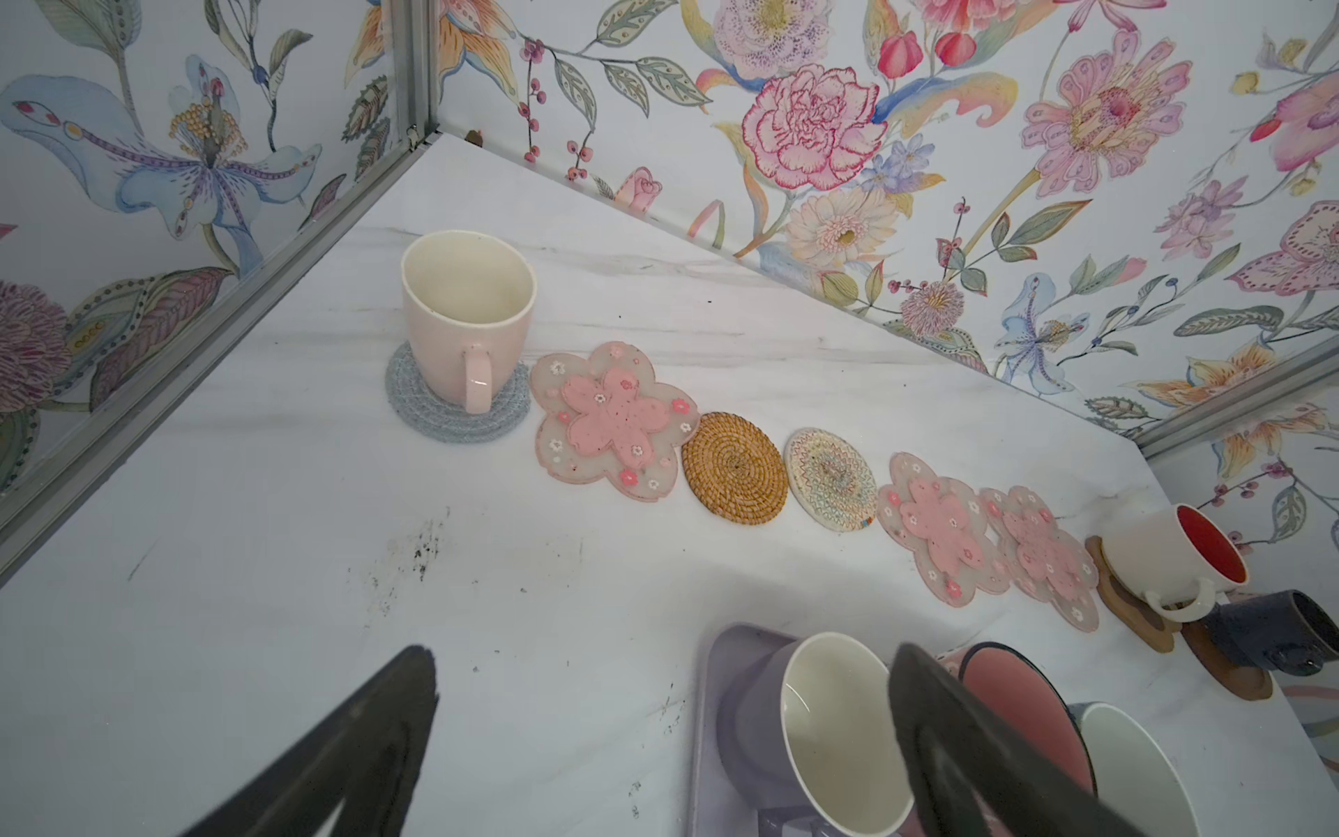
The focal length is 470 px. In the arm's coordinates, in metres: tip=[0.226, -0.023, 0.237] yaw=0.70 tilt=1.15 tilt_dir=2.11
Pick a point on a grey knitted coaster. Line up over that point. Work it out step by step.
Grey knitted coaster: pixel (427, 420)
Going straight down, the gripper lands at: (521, 757)
Error right in the image ≈ -0.100 m
Error up in the image ≈ 0.189 m
Image right, in the arm's axes = (cos(yaw), sin(yaw)) = (cos(0.70), sin(0.70)) = (0.765, 0.644)
Image up, in the arm's axes = (-sin(yaw), cos(yaw)) = (-0.644, 0.765)
Move = error right * image right + error up * image up = -0.100 * (0.765, 0.644) + 0.189 * (-0.644, 0.765) = (-0.198, 0.080) m
Goal = tip + move = (0.226, -0.023) + (-0.198, 0.080) = (0.028, 0.057) m
Distance to move = sqrt((-0.198)^2 + 0.080^2) = 0.214 m
Already lined up (within 0.02 m)? 0.214 >= 0.02, so no
